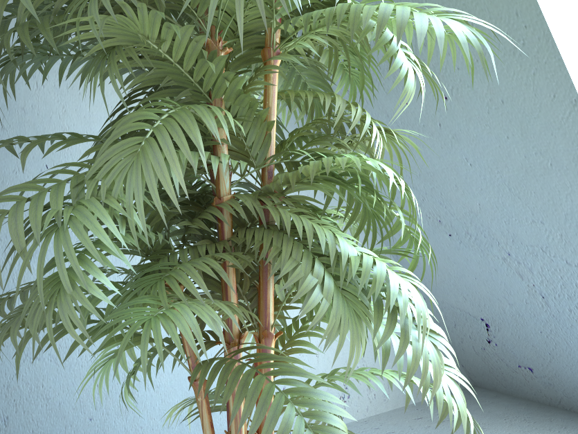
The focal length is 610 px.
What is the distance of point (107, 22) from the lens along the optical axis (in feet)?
2.73

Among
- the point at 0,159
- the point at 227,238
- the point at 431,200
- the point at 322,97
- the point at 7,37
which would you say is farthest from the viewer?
the point at 431,200

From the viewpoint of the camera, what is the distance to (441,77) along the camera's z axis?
1862 millimetres

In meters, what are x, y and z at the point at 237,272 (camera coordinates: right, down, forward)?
(-0.09, 0.10, 1.07)

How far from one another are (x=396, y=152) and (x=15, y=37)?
1287mm

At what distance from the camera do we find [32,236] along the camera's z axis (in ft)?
2.42

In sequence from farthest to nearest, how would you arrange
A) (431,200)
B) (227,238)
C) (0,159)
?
(431,200)
(0,159)
(227,238)

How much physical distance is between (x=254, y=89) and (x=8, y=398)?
1.37 meters

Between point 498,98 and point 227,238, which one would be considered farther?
point 498,98

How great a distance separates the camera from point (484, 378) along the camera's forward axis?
291 cm

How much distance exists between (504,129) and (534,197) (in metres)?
0.25

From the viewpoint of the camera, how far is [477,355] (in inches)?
111

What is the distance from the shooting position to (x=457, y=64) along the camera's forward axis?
1.79m

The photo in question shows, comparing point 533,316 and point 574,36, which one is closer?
point 574,36

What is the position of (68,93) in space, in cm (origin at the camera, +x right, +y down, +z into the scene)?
(-70, -40, 197)

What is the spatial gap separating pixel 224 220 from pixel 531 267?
1507 millimetres

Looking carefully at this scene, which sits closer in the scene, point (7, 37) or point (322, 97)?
point (7, 37)

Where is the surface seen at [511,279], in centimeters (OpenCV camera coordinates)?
(83, 23, 228)

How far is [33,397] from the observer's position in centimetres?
190

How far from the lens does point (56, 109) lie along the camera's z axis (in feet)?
6.39

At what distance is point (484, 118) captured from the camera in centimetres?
186

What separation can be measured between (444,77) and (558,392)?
4.93 ft

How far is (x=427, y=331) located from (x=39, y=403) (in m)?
1.46
